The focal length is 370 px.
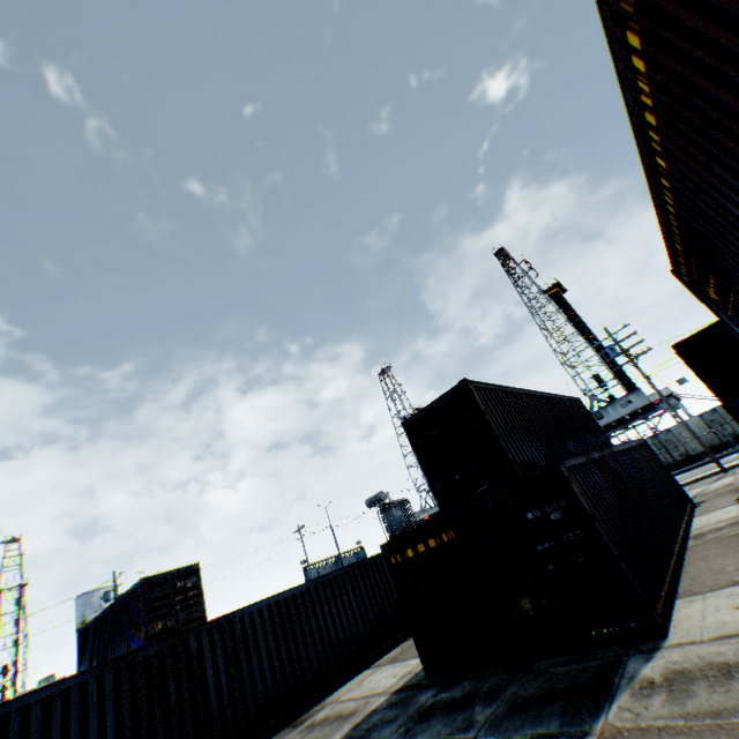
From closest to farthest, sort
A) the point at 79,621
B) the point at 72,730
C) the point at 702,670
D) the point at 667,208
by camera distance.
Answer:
the point at 702,670 < the point at 667,208 < the point at 72,730 < the point at 79,621

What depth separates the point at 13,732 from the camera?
690cm

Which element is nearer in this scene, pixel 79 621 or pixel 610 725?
pixel 610 725

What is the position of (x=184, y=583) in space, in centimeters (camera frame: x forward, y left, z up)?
(1766, 886, -1024)

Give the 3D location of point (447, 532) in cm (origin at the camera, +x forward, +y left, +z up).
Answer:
(864, -182, -382)

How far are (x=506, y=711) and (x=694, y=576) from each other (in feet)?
16.9

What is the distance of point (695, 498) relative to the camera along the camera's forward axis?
16.1 metres

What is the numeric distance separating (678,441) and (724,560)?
3279 cm

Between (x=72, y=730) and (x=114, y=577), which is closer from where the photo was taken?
(x=72, y=730)

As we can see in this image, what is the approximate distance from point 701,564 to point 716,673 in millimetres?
4941

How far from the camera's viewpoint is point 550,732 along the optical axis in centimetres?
475

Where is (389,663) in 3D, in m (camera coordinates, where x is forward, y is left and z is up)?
(11.26, -0.62, -8.95)

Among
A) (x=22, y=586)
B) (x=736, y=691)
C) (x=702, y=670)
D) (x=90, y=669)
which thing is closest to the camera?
(x=736, y=691)

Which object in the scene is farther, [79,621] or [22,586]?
[22,586]

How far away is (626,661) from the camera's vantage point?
5.63 m

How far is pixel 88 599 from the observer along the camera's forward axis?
143 feet

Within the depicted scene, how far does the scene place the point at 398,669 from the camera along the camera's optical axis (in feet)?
33.7

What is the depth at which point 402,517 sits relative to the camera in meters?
29.8

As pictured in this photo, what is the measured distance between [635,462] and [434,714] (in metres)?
9.97

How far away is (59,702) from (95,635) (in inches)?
711

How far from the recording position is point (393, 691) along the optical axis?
874cm

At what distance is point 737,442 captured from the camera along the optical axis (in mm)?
30844

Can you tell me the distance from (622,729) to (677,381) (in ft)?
139
